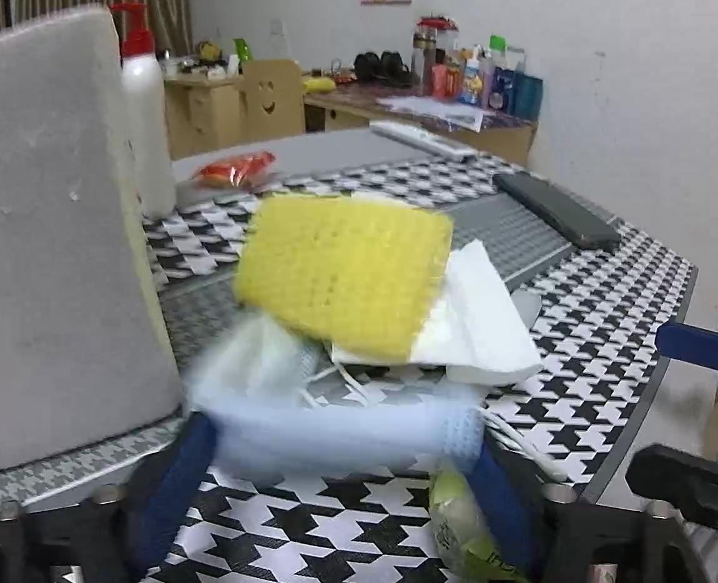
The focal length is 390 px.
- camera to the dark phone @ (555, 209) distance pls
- 14.3 in
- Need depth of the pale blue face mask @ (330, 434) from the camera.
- 4.0 in
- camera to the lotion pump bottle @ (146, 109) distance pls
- 9.8 in
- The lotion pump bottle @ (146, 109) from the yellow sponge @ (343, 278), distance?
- 8.9 in
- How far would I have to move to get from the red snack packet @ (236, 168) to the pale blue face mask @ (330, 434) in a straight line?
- 12.7 in
